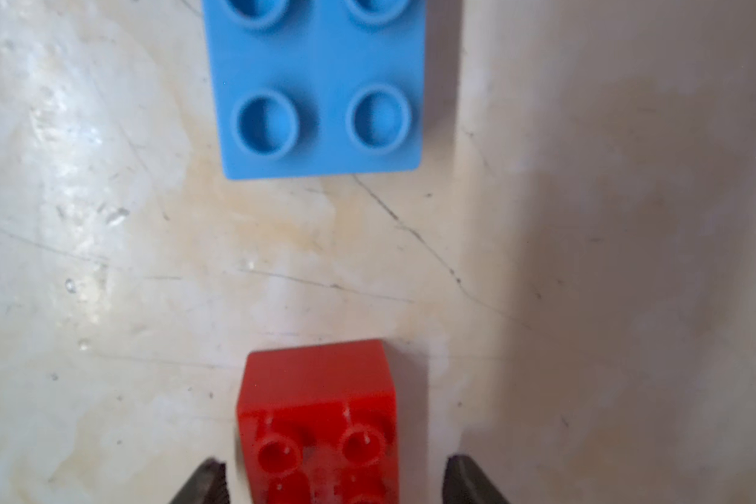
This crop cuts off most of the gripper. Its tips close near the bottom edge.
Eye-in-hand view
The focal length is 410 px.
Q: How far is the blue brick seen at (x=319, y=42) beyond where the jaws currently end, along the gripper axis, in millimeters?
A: 8
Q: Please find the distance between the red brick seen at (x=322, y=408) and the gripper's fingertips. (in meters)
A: 0.030
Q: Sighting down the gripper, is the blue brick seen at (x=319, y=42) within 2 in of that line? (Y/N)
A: N
